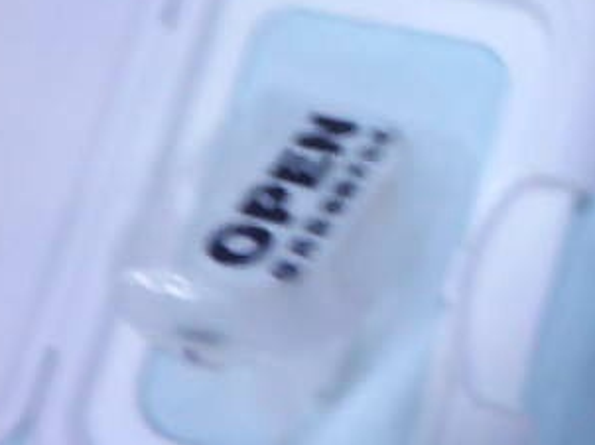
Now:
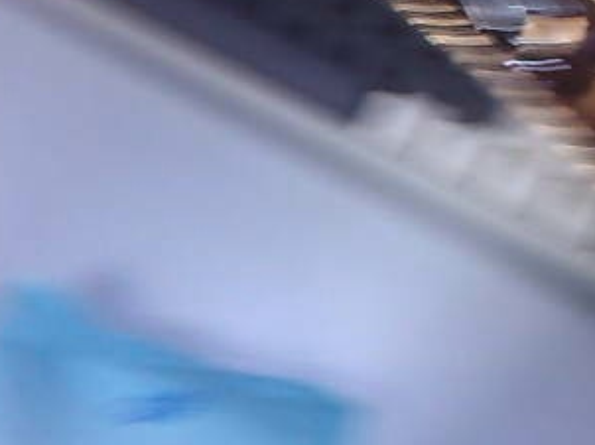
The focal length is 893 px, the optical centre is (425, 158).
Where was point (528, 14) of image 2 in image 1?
out of view
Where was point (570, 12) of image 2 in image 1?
out of view
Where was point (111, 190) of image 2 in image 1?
out of view
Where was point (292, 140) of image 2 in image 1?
out of view
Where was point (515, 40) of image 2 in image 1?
out of view
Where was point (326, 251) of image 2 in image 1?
out of view
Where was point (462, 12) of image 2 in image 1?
out of view
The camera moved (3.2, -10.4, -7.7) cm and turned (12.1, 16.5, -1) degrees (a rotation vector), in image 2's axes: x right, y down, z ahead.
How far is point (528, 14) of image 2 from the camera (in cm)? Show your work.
In image 1: out of view, so can't triangulate
Depth by eye ≈ 30.5 cm
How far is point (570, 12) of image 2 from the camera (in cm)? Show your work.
In image 1: out of view, so can't triangulate
Depth by eye ≈ 30.4 cm
